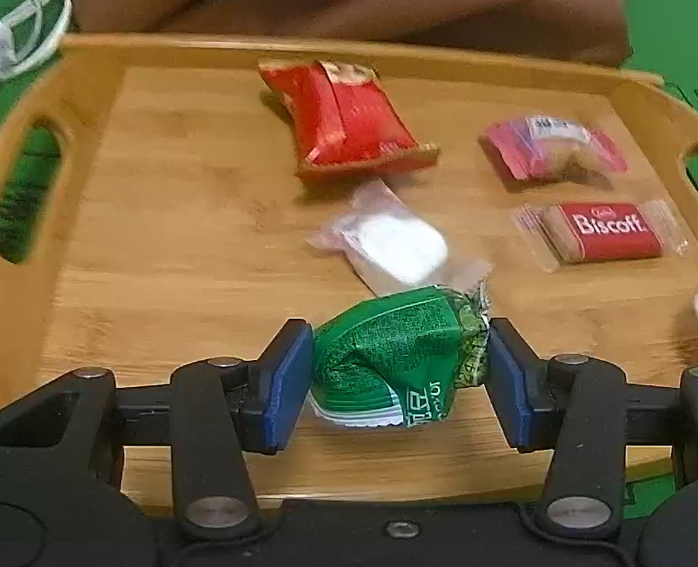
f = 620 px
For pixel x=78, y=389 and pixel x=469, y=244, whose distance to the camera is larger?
pixel x=469, y=244
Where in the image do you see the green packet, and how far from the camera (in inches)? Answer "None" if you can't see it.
x=398, y=366, 5.8 inches
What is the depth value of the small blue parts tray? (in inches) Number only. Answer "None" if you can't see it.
None
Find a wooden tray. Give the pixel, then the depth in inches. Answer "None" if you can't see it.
x=175, y=193, 10.1 inches
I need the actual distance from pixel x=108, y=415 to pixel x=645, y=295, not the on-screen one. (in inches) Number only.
9.1
